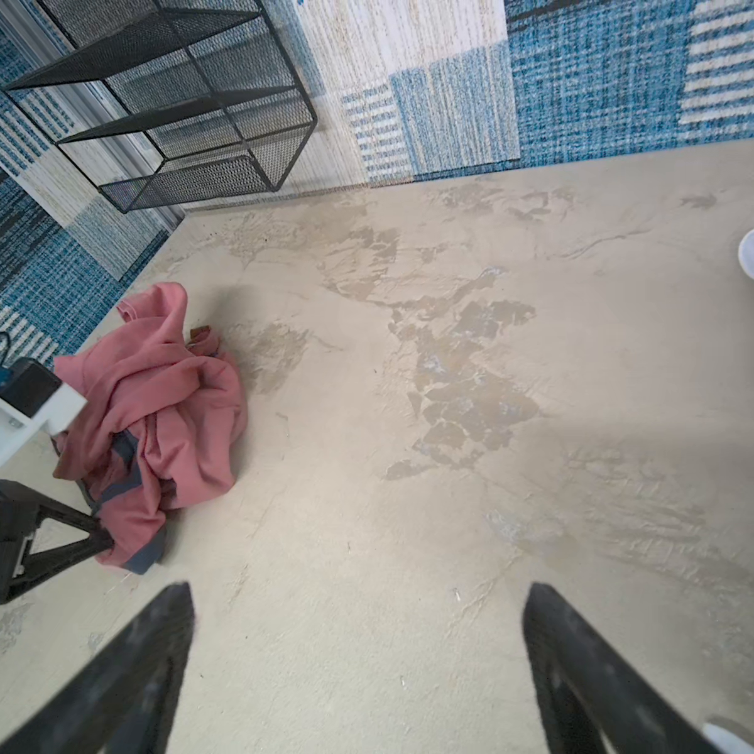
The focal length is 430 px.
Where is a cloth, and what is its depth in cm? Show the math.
Pixel: (161, 388)
Endpoints: (89, 349), (197, 503)
Span in the image = sqrt((197 - 89)^2 + (503 - 349)^2) = 188 px
Physical span: about 16.1 cm
Distance from the camera = focal length * physical span / span in the image = 430 * 16.1 / 188 = 36.8 cm
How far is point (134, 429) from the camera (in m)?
0.352
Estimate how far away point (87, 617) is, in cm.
35.3
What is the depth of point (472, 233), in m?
0.421
